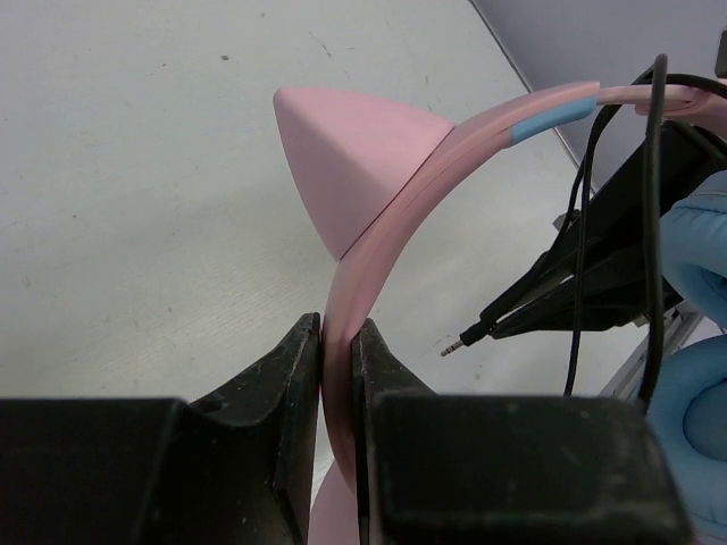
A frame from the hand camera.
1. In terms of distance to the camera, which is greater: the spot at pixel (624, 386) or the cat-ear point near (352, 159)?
spot at pixel (624, 386)
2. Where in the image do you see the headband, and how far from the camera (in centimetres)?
(393, 227), 12 cm
